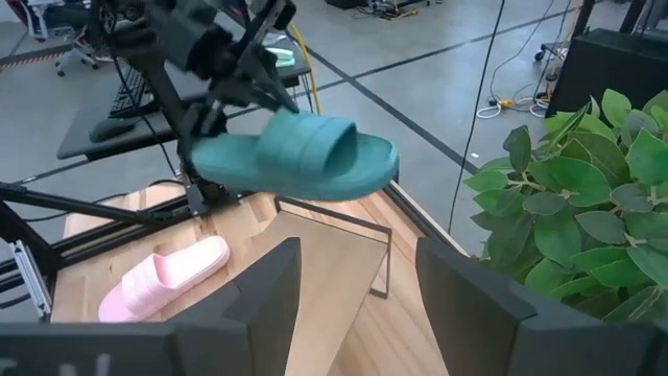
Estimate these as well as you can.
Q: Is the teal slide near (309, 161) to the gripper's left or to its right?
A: Left.
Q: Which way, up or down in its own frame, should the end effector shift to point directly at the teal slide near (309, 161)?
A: Down.
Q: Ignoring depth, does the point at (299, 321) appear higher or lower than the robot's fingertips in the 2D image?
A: Lower.
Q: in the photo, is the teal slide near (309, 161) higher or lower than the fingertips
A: Higher.
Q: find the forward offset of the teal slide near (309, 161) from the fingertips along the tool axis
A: Around 208 mm.
